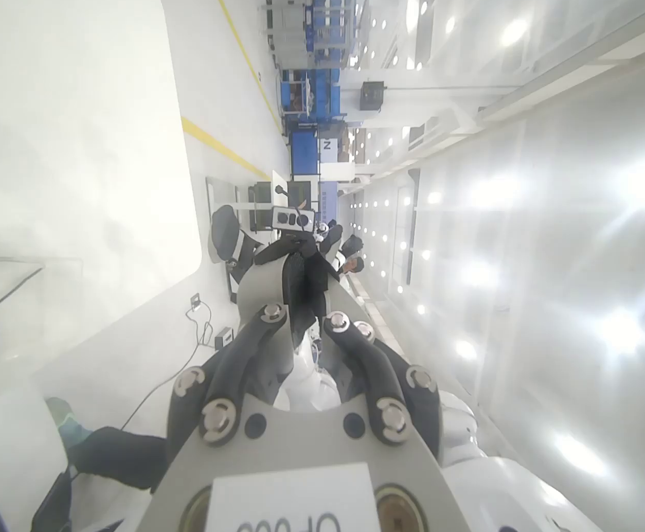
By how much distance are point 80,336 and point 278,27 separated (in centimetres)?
542.1

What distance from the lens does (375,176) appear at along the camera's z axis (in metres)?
6.976

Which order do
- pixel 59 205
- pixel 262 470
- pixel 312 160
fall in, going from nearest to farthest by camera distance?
pixel 262 470 < pixel 59 205 < pixel 312 160

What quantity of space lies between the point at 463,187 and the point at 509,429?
4589mm

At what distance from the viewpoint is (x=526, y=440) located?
13.189 feet

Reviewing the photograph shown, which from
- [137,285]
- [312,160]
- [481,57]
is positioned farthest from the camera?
[312,160]

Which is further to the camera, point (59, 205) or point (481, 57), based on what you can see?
point (481, 57)

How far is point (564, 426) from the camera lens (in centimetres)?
355.3

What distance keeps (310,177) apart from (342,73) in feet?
7.245

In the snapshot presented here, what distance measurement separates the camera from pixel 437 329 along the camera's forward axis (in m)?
5.496

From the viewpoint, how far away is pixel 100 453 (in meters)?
0.749

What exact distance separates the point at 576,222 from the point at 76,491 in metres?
5.336

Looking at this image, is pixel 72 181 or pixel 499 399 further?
pixel 499 399

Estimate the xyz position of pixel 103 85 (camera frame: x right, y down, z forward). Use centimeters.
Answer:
(-31.9, -26.2, 31.1)

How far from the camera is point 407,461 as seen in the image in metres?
0.055

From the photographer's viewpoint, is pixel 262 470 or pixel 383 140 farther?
pixel 383 140

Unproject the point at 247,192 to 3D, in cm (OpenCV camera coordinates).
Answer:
(-96.0, -93.3, 284.3)

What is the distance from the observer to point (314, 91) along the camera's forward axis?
15.721 ft

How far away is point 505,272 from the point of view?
13.794ft

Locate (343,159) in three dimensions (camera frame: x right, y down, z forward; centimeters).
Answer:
(57.0, -296.3, 636.8)

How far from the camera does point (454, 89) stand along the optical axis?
461.8 cm

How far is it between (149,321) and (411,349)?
19.654 feet

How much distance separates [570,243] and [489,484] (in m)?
4.542
